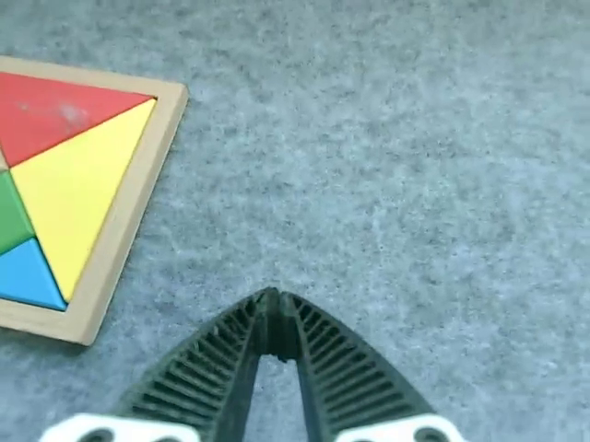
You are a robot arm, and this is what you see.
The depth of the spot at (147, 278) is 0.168 meters.
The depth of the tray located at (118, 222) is 0.168 meters.
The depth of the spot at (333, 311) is 0.162 meters.
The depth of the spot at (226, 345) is 0.098 meters.
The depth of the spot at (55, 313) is 0.154 meters.
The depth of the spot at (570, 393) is 0.149 meters.
